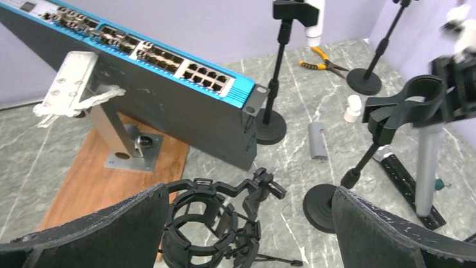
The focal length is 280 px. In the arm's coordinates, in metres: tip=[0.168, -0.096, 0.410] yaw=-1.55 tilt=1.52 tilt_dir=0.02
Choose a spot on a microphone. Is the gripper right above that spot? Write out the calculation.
Microphone: pixel (314, 30)
Where the gripper would land: (239, 235)
Error right in the image ~ 0.106 m
Error up in the image ~ 0.373 m
Image right, in the arm's axes = (cos(yaw), sin(yaw)) = (cos(-1.55), sin(-1.55)) = (0.021, -1.000)
Image up, in the arm's axes = (-sin(yaw), cos(yaw)) = (1.000, 0.021)
Move = error right * image right + error up * image up = 0.106 * (0.021, -1.000) + 0.373 * (1.000, 0.021) = (0.375, -0.098) m
Target = tip + move = (0.168, -0.096) + (0.375, -0.098) = (0.543, -0.194) m
Length of the move = sqrt(0.375**2 + (-0.098)**2) = 0.388 m
Lined up (within 0.02 m)? 0.388 >= 0.02, so no
